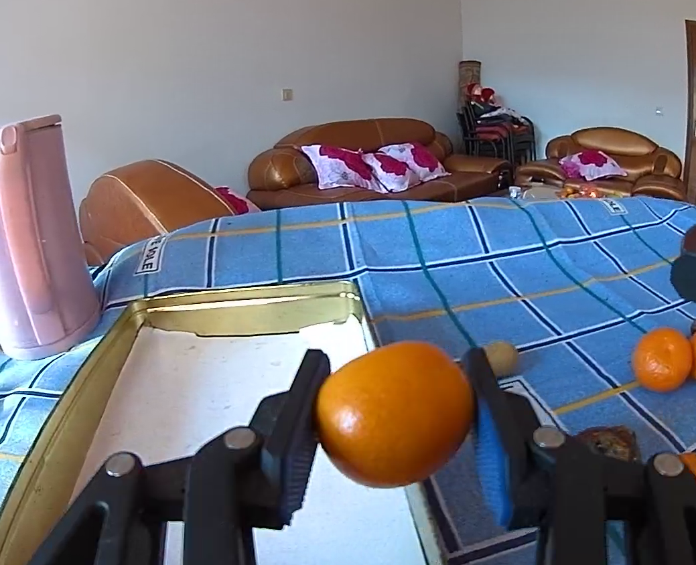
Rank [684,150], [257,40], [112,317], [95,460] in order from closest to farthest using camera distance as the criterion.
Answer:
[95,460], [112,317], [257,40], [684,150]

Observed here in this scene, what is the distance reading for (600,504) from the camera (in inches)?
2.09

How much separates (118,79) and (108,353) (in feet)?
7.795

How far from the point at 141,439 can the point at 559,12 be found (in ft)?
15.602

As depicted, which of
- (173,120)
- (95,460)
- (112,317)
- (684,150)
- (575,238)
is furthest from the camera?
(684,150)

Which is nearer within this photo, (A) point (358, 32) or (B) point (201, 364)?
(B) point (201, 364)

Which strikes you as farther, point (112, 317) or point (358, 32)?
point (358, 32)

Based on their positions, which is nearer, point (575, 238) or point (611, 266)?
point (611, 266)

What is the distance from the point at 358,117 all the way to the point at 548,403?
3.399 metres

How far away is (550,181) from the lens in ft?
9.884

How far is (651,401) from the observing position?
8.64 inches

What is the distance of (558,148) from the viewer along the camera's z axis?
3.403m

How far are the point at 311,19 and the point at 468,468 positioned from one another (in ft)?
10.887

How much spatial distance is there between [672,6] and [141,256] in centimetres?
467.1

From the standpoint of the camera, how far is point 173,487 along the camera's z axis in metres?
0.071

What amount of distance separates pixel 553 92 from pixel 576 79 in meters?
0.300

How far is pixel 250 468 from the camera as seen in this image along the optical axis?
75mm

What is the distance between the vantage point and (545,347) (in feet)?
0.990

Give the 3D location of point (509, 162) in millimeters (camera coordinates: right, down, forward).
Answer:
(1558, -1167, 3645)

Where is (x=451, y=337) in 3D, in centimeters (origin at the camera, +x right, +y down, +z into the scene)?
(8.6, 4.7, 33.4)

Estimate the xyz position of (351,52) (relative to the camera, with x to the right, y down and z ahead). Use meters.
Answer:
(-0.013, -1.921, 3.056)

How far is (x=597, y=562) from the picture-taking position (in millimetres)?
42

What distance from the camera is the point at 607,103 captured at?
3219 millimetres
